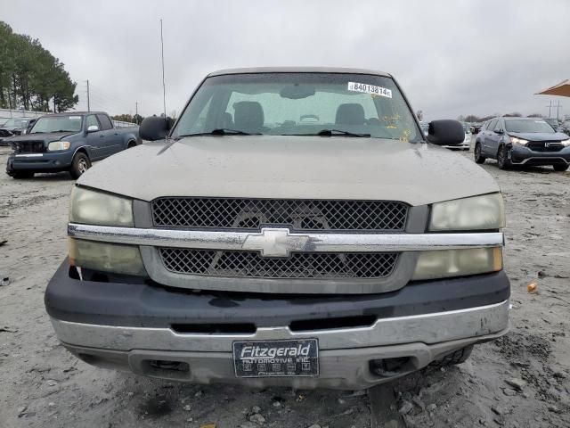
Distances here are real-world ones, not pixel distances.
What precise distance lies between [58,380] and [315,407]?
1.38 meters

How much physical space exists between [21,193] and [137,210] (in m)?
9.36

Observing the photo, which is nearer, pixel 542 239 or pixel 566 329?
pixel 566 329

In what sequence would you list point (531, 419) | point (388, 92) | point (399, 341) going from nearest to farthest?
1. point (399, 341)
2. point (531, 419)
3. point (388, 92)

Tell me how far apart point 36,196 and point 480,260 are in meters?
9.35

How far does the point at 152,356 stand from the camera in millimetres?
1752

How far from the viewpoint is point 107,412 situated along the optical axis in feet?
7.23

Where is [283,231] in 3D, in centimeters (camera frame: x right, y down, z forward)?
(0, 6, 173)

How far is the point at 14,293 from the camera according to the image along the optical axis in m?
3.76

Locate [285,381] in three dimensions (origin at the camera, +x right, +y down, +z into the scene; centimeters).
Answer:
(0, 63, 177)

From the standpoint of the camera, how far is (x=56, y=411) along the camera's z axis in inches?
87.4

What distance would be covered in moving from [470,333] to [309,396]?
908 mm

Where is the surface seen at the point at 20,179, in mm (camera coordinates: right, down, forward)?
(-6914, -895, 12172)

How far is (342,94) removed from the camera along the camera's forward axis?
3.17 metres

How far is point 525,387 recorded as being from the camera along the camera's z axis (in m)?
2.37

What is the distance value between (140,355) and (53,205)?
24.0 feet

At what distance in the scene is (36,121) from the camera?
1250cm

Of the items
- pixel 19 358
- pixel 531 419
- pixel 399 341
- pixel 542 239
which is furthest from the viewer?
pixel 542 239

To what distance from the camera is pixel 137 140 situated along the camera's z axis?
1454 centimetres

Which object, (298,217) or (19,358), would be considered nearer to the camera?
(298,217)

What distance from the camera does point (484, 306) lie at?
5.82ft

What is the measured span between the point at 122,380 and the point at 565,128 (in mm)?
36764
